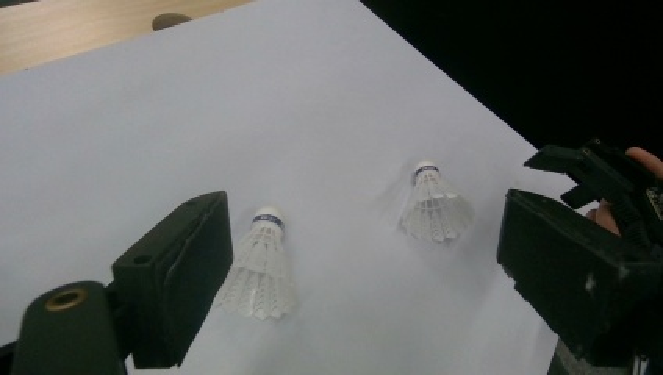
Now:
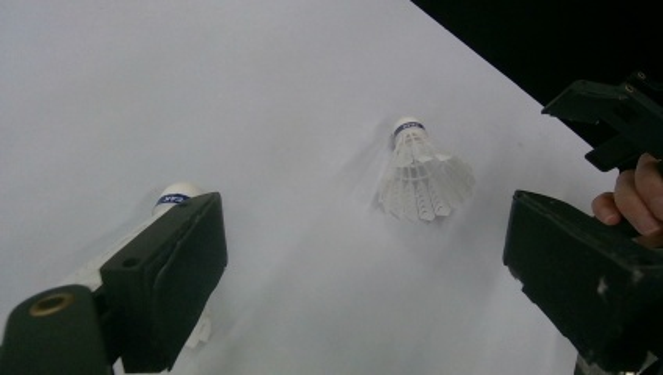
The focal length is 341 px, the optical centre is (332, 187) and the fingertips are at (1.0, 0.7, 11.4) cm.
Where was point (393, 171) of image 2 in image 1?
[414, 203]
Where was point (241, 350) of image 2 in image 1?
[303, 331]
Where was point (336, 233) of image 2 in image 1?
[370, 247]
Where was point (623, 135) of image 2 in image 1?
[584, 183]
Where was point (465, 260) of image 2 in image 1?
[466, 272]
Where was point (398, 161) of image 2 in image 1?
[417, 195]
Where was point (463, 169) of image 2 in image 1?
[466, 204]
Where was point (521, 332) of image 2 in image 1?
[508, 330]
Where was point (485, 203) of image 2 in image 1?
[484, 229]
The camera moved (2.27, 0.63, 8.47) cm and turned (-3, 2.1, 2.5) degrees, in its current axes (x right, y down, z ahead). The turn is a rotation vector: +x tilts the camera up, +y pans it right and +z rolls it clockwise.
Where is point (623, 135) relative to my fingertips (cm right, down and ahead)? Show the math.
In image 1: (584, 183)
Lens distortion: small
Without the rotation = (584, 183) rotated by (3, -2.1, -2.5) degrees = (565, 155)
Parallax in x = 565 - 623 = -58 px
Pixels from centre = 565 - 332 = 233 px
Depth = (focal length * move right - pixels from centre * move ahead) / parallax = (341 * 2.27 - 233 * 8.47) / (-58) = (774.07 - 1973.51) / (-58) = -1199.44 / (-58) = 20.7 cm
Right of the camera ≈ 17.9 cm
Down from the camera ≈ -3.2 cm
From the fingertips = (right, down, depth) - fingertips = (17.9, -3.2, 20.7) - (1.0, 0.7, 11.4) = (16.9, -3.9, 9.3) cm
Would closing now pinch that exact spot? no
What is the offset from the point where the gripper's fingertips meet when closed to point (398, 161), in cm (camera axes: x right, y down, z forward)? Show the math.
In image 1: (417, 195)
Lens distortion: small
Without the rotation = (417, 195) rotated by (3, -2.1, -2.5) degrees = (404, 174)
Parallax in y = 174 - 161 = 13 px
Pixels from centre = 174 - 187 = -13 px
Depth = (focal length * move down - pixels from centre * move ahead) / parallax = (341 * 0.63 - (-13) * 8.47) / 13 = (214.83 - (-110.11)) / 13 = 324.94 / 13 = 25.0 cm
Right of the camera = (x - centre x) * depth / focal length = (398 - 332) * 25.0 / 341 = 4.8 cm
Down from the camera = (y - centre y) * depth / focal length = (161 - 187) * 25.0 / 341 = -1.9 cm
From the fingertips = (right, down, depth) - fingertips = (4.8, -1.9, 25.0) - (1.0, 0.7, 11.4) = (3.8, -2.6, 13.6) cm
Would closing now pinch that exact spot? no
